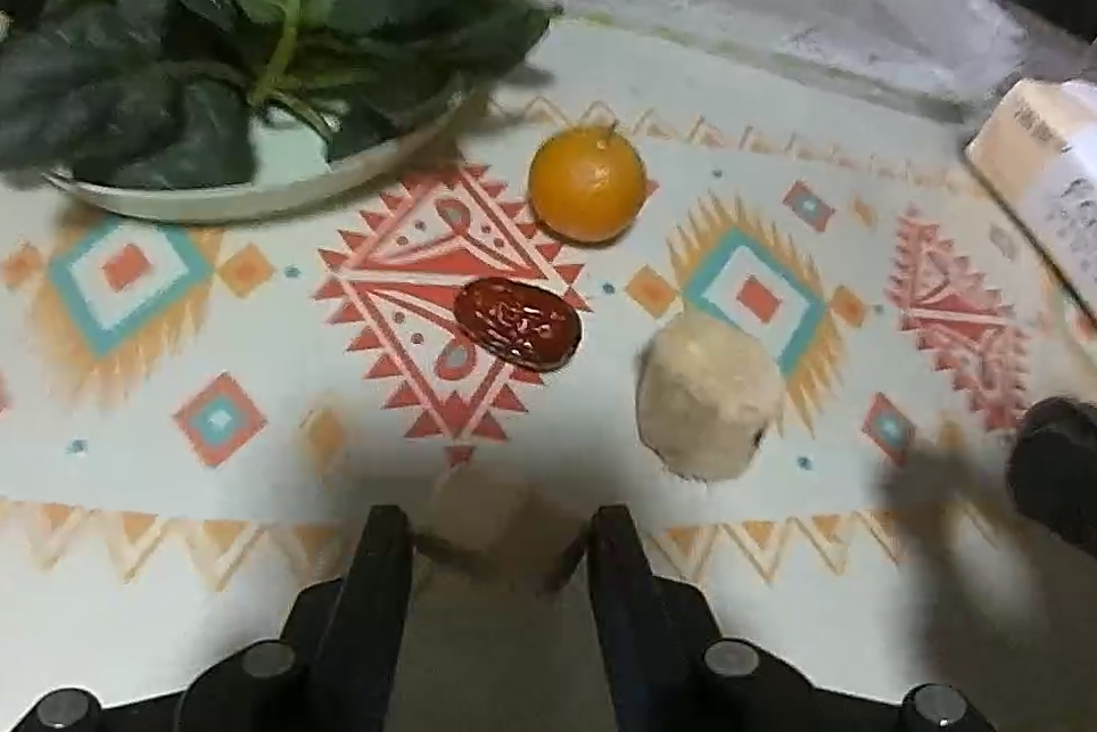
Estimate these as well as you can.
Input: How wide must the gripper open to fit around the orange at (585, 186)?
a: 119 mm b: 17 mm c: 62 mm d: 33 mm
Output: d: 33 mm
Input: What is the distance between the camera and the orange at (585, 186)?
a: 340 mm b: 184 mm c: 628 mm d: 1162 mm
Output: b: 184 mm
